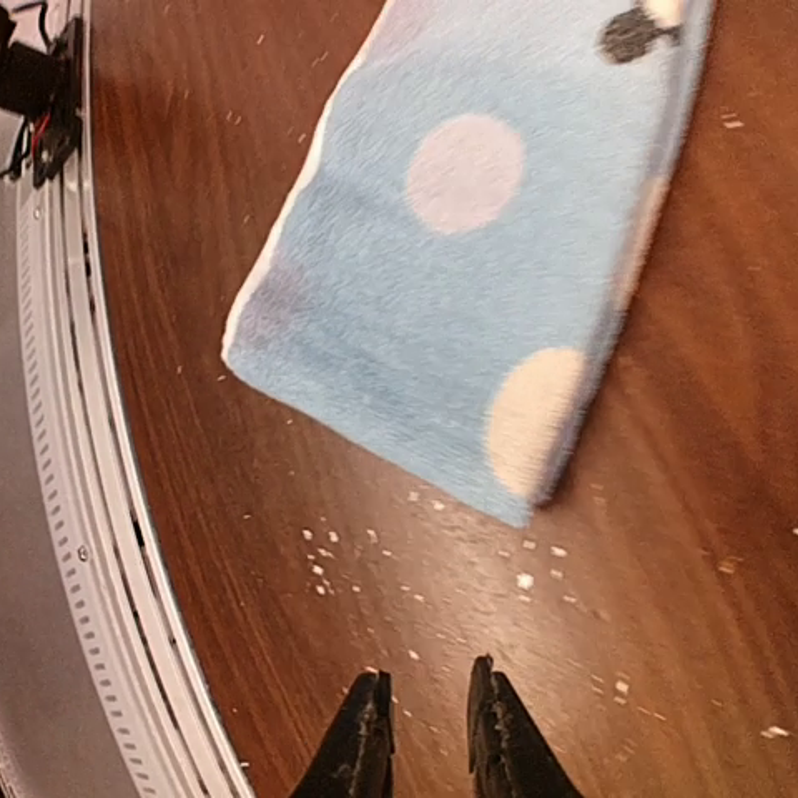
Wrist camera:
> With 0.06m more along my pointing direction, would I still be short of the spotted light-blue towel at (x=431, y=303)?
Yes
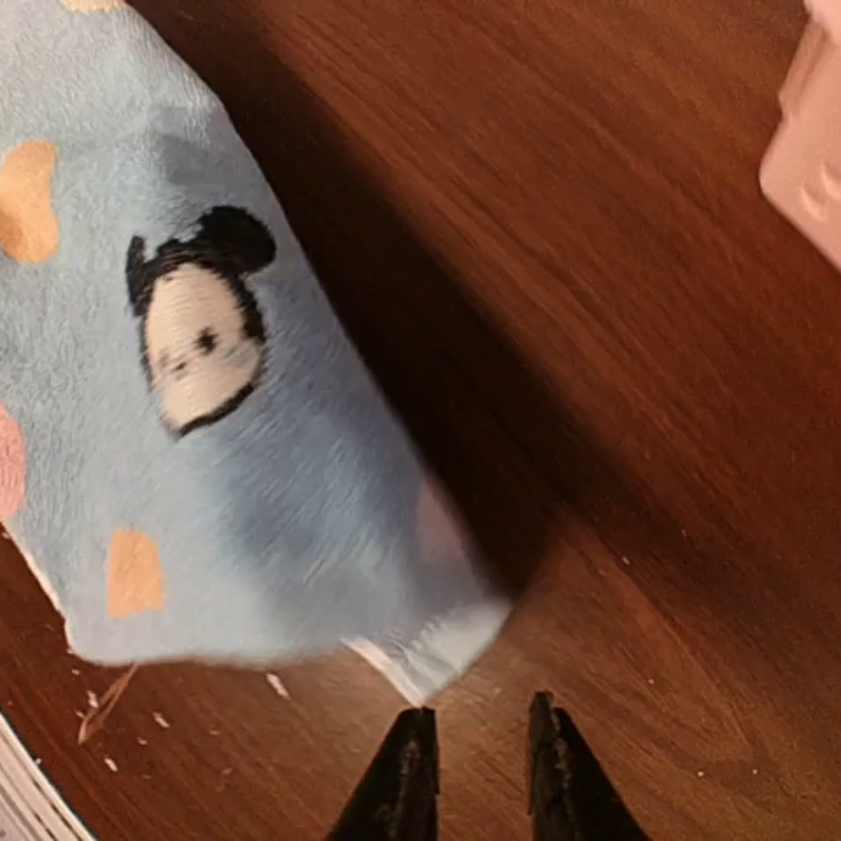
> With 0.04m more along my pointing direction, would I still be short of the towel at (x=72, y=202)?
Yes
